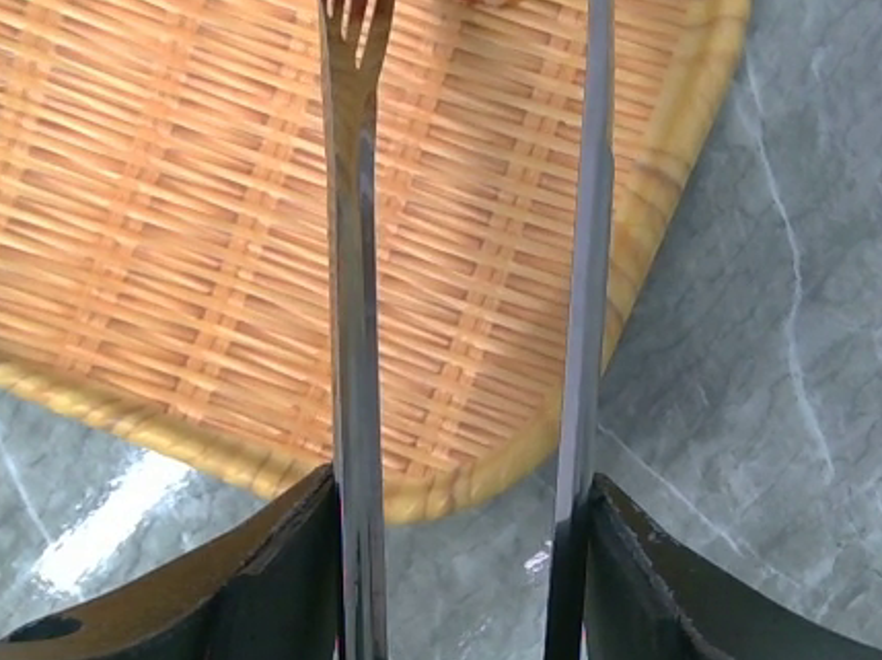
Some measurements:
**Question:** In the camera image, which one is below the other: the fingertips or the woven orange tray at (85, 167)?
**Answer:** The fingertips.

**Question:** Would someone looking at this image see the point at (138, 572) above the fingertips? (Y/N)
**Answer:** N.

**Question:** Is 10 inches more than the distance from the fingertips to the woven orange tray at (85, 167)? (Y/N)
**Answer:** Y.

